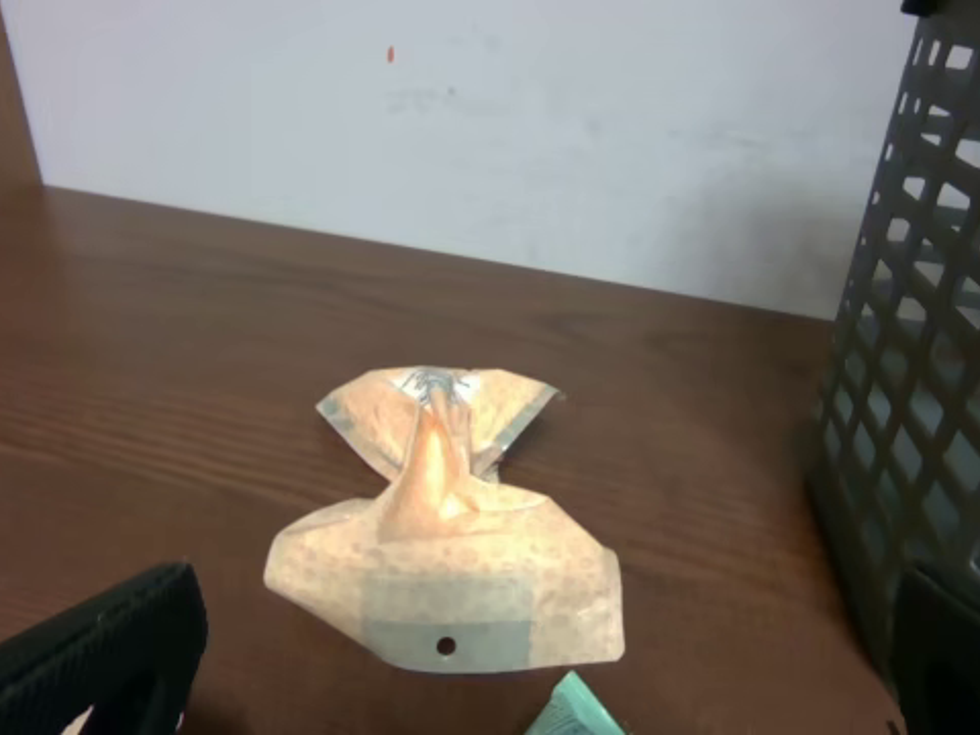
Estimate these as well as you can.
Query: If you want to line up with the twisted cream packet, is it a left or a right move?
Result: left
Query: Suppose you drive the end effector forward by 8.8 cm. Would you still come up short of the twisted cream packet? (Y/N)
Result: Y
